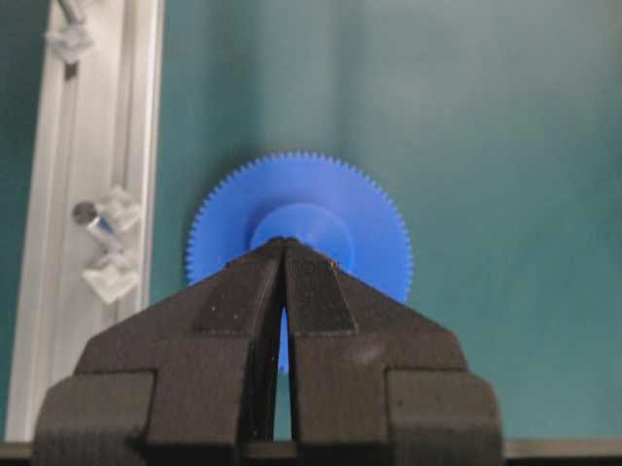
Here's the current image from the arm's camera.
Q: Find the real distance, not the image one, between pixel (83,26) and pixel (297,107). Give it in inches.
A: About 4.9 in, straight-line.
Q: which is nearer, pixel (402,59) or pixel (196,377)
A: That's pixel (196,377).
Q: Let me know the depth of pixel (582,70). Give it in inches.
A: Maybe 15.6 in.
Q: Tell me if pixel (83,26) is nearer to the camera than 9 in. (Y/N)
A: N
